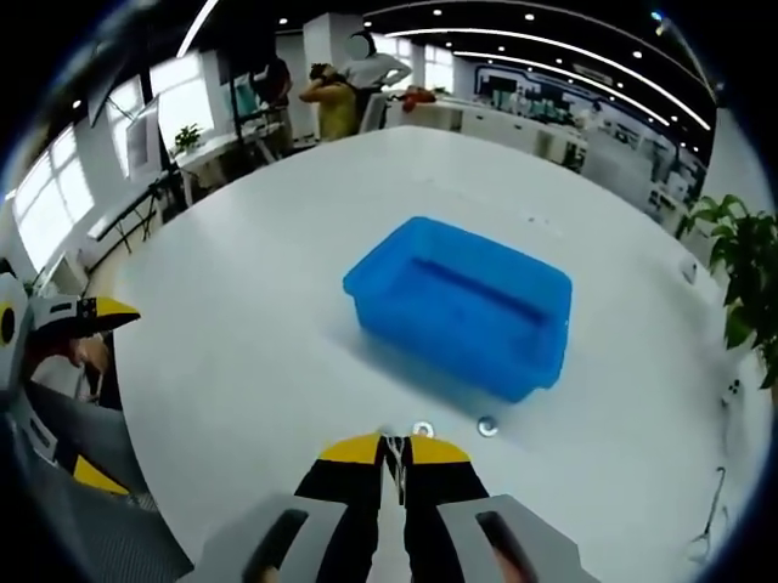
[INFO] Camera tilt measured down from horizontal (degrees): 46 degrees
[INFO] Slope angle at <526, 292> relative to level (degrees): 80 degrees
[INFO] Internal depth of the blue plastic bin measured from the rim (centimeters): 4.9 cm
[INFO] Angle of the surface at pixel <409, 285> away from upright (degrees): 86 degrees
